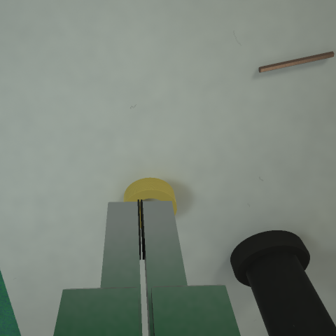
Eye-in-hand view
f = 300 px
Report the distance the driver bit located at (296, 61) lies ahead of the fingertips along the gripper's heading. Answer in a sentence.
Depth-wise, along the approach, the driver bit located at (296, 61) lies in front of the fingers by 5.2 in.
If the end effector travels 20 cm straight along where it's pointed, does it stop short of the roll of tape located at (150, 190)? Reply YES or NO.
NO
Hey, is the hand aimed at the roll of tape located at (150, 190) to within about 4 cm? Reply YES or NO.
NO
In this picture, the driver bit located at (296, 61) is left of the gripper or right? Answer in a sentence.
To grasp the driver bit located at (296, 61), the jaws have to slide right.
